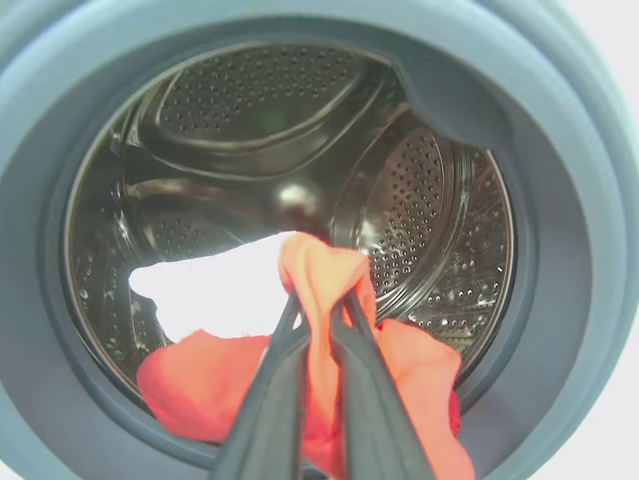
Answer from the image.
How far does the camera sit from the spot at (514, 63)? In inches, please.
About 4 inches.
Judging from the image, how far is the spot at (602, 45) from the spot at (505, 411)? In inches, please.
About 8 inches.
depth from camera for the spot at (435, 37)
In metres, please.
About 0.10 metres.
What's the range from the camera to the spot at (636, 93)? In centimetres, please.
About 11 centimetres.
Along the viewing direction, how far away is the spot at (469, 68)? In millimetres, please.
About 110 millimetres.
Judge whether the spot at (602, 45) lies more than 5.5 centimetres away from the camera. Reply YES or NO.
YES.
